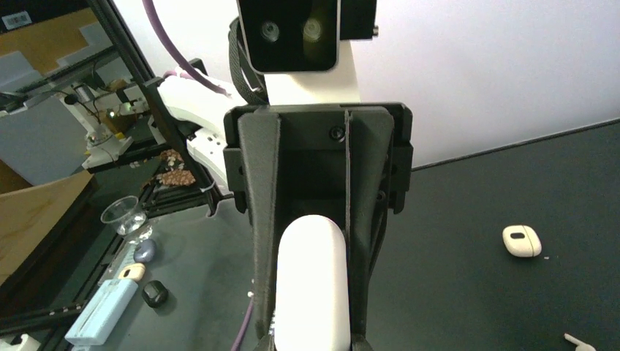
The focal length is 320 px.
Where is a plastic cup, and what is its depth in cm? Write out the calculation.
Location: (123, 215)
Opposite edges: (115, 201), (130, 232)
Span in the image = √((130 − 115)² + (232 − 201)²) = 34 px
Real span ≈ 8.2 cm
Depth = focal length × real span ÷ span in the image = 320 × 8.2 ÷ 34 = 77.2 cm
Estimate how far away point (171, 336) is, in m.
0.528
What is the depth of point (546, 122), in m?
0.708
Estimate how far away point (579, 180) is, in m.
0.554
